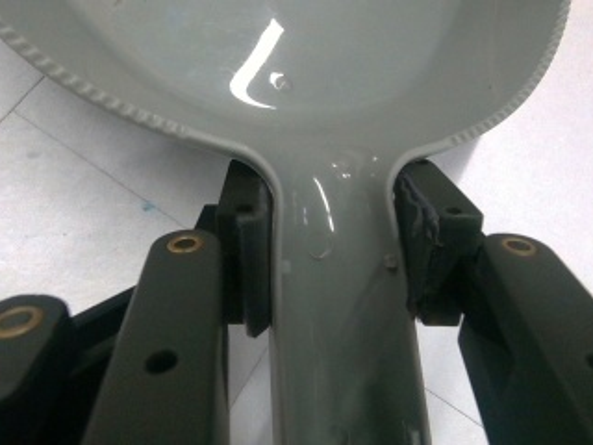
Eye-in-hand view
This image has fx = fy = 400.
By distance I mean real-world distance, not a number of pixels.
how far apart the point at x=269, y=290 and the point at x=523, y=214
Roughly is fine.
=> 11 cm.
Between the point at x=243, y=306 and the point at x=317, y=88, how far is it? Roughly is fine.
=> 7 cm.
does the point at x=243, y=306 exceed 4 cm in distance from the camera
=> Yes.
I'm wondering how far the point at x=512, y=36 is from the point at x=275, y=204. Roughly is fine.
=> 9 cm.
